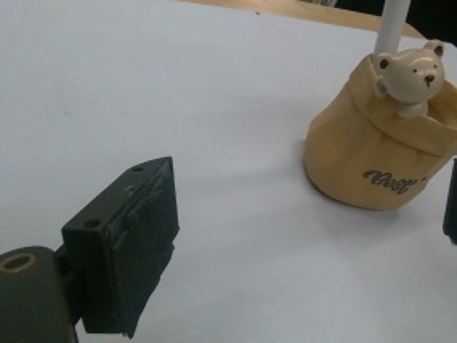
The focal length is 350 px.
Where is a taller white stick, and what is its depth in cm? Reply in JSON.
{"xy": [395, 24], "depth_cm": 18.9}
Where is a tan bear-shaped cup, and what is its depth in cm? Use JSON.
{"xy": [400, 121], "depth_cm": 17.6}
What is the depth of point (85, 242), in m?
0.063
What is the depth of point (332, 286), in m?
0.178
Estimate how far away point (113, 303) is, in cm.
6.7
